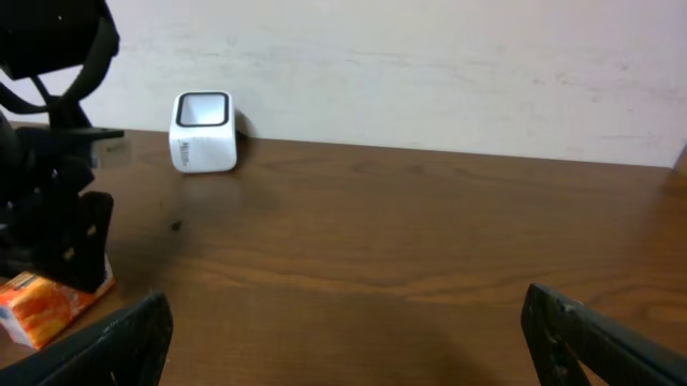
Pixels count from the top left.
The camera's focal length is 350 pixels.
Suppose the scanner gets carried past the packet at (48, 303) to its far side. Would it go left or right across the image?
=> left
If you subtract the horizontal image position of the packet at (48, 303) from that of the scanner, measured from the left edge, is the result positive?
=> yes
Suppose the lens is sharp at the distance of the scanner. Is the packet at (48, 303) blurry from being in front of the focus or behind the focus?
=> in front of the focus
